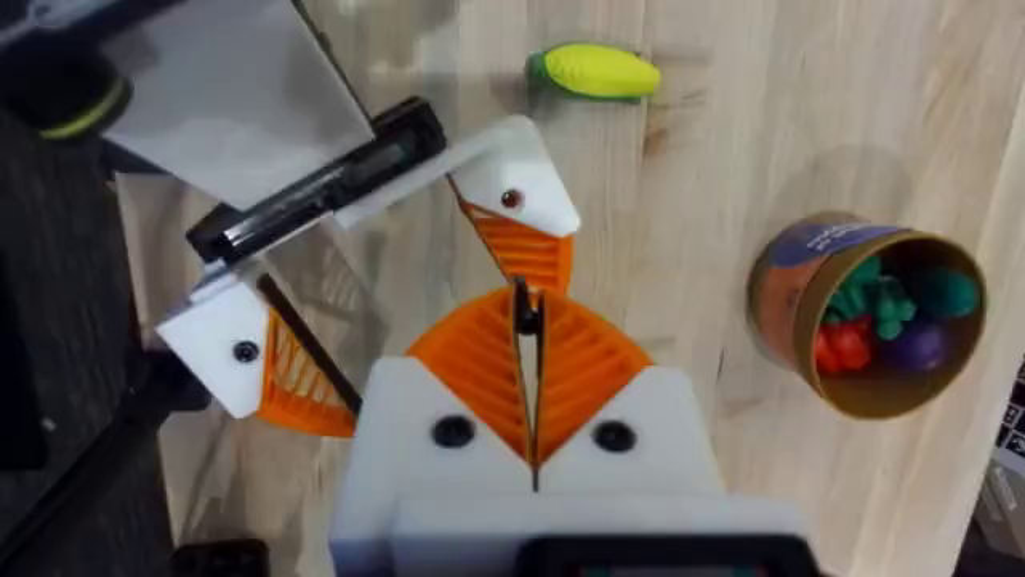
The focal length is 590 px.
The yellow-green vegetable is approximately 0.037m in width.
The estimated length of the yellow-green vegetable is 0.092m.
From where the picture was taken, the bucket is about 0.431m away.
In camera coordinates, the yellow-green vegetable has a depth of 0.387m.
